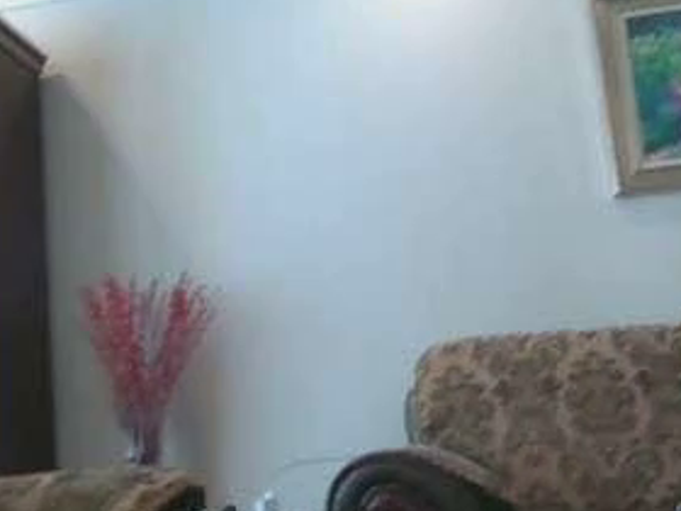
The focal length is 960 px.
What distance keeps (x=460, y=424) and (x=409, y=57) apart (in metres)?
1.208

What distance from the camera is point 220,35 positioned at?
10.388ft

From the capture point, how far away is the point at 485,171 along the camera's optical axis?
2.892 metres

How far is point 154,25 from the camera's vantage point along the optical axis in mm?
3218

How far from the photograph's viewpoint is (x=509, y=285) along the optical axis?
110.30 inches

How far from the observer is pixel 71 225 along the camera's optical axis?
3112 millimetres

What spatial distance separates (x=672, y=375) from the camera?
7.800 feet

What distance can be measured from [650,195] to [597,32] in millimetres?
528

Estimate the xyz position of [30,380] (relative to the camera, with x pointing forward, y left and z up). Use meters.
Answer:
(2.871, 0.908, -0.372)

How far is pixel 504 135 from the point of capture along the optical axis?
2907mm

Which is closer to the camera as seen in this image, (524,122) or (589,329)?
(589,329)

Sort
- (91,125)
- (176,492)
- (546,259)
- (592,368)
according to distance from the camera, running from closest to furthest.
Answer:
(176,492) → (592,368) → (546,259) → (91,125)

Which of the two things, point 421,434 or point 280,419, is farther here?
point 280,419

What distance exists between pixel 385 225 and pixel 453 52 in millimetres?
586

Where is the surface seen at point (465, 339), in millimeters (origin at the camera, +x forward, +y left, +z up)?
(2540, -337, -225)

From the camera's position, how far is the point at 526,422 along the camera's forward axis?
2398 millimetres

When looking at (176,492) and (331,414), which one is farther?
(331,414)

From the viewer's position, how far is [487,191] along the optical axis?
113.31 inches

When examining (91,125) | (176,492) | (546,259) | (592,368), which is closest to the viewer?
(176,492)

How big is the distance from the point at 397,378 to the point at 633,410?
721 millimetres

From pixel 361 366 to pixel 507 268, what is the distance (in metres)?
0.518

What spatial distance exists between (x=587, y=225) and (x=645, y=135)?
322mm

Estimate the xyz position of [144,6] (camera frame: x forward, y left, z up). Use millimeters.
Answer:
(3242, 637, 816)
